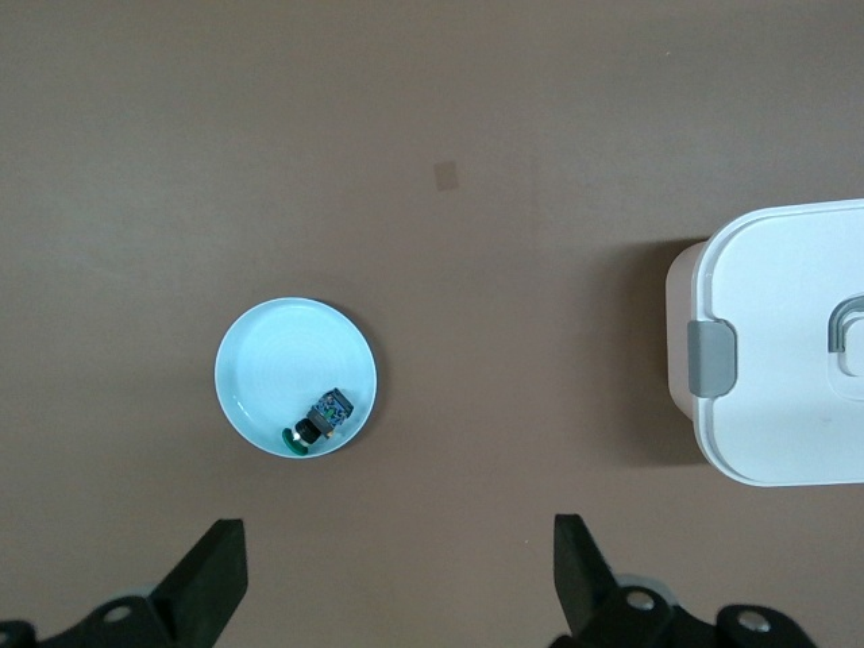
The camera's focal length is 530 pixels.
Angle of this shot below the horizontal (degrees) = 83
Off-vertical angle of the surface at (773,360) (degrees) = 89
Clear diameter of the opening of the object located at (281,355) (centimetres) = 17.4
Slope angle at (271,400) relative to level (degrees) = 1
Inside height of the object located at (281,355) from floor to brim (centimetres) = 1.5
